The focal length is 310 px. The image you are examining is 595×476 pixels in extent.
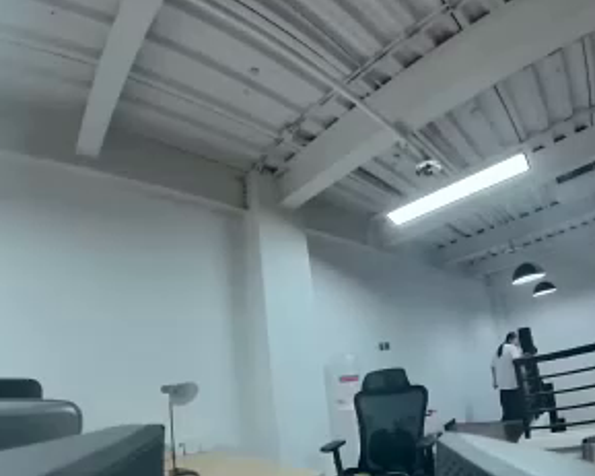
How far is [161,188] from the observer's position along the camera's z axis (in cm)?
217.7

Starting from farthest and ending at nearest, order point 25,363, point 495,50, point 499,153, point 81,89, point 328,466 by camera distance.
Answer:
point 499,153 → point 328,466 → point 81,89 → point 495,50 → point 25,363

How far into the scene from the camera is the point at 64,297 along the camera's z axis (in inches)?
61.56

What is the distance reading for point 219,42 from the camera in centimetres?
165.1

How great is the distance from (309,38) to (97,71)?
113.8 cm

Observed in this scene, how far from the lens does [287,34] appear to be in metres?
1.63

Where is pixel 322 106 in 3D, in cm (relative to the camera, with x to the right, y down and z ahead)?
(17.3, -93.7, 217.1)

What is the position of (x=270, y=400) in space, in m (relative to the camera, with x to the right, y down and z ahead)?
(-0.185, 1.107, 1.946)

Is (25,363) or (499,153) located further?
(499,153)

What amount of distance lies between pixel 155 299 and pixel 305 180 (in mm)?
1426

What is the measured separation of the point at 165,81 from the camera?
1.83 m

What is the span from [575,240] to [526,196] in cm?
205.5

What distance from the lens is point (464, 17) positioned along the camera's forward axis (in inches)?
60.98

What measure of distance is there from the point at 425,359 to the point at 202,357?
2997mm

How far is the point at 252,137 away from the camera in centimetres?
240.4

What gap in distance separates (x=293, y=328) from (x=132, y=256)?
1.26m

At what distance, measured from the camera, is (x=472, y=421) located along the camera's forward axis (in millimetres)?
4021

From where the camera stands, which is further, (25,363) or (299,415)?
(299,415)

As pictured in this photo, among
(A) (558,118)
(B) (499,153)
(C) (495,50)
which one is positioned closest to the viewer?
(C) (495,50)

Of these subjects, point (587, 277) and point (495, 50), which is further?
point (587, 277)

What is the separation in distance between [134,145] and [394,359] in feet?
10.84

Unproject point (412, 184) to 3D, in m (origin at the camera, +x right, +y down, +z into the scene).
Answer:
(1.210, -0.582, 3.211)

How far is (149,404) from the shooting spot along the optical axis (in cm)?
161.6
